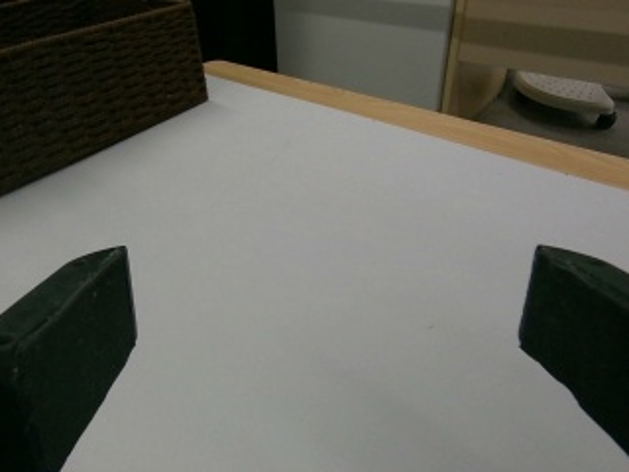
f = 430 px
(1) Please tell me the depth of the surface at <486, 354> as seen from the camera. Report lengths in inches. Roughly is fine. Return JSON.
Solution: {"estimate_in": 10}
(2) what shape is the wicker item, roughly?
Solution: Rectangular, box-like.
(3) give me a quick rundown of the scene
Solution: The view looks across a mostly bare white surface with a light wood edge, with a dark brown woven basket at the upper left. Two dark gripper fingers come in from the left and right sides, open with nothing between them. Behind the surface there's a pale panel and, at the upper right, part of a light-coloured rounded object on the floor.
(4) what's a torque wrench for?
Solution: It tightens bolts or nuts to a specific torque.
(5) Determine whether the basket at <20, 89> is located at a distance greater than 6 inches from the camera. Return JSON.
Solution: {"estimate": true}
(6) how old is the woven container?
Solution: Can't tell from the photo.
